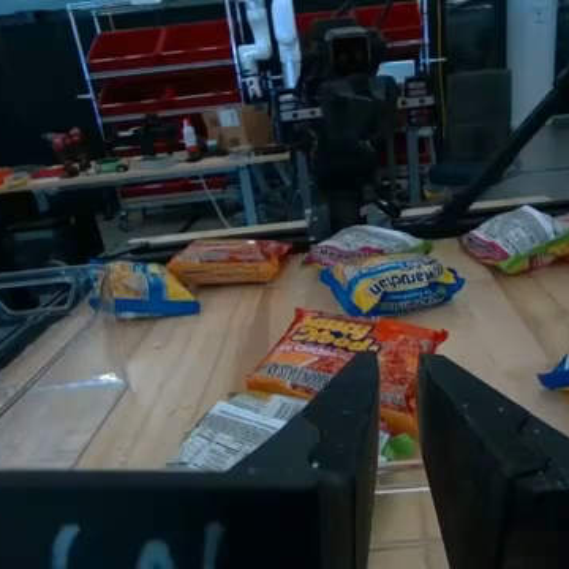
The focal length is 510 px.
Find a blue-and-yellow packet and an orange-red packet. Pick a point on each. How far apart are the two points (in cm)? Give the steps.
Blue-and-yellow packet: pixel (389, 285), depth ≈ 52.5 cm
Orange-red packet: pixel (326, 339), depth ≈ 42.8 cm
Offset in the image plane ≈ 7.4 cm
Depth offset = 52.5 − 42.8 = 9.7 cm
Total distance = √(offset in the image plane² + depth offset²) = √(7.4² + 9.7²) = 12.2 cm
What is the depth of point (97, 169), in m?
3.183
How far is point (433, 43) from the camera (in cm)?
441.8
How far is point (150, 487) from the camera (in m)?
0.035
